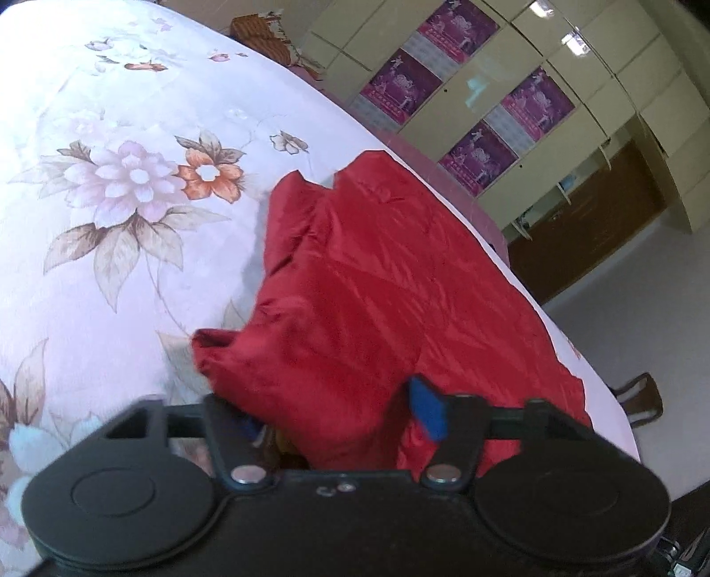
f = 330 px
If I'm looking through this camera, how far away is the surface at x=593, y=110?
Answer: About 149 centimetres
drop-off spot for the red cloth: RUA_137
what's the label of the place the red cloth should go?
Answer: RUA_137
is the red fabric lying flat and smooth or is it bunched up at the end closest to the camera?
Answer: bunched up
Please tell me the depth of the bed located at x=111, y=275 as seen from the camera.
Answer: About 12 centimetres
How far apart are the brown wooden door located at x=590, y=221 and the yellow-green wardrobe located at x=590, y=89 in real space, point to point?
Answer: About 130 centimetres
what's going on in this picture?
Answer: a black gripper is at a piece of red fabric lying on a flower-print sheet, with cream cabinets and a pale wall in the background.
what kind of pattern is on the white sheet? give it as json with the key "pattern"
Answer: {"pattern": "floral"}
